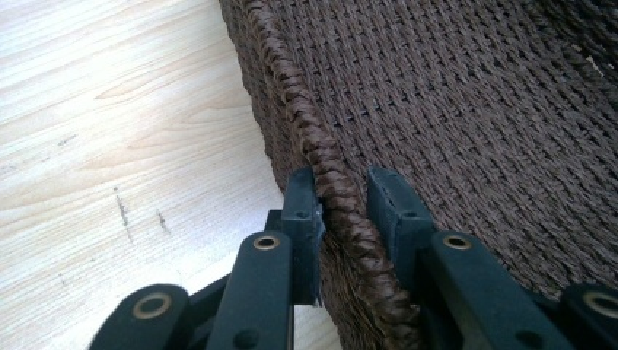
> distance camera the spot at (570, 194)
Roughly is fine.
20 cm.
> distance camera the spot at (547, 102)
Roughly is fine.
22 cm.
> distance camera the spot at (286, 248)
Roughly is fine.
7 cm.
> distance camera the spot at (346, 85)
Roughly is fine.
23 cm.
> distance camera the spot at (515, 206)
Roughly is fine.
19 cm.
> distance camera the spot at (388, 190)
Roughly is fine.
9 cm.
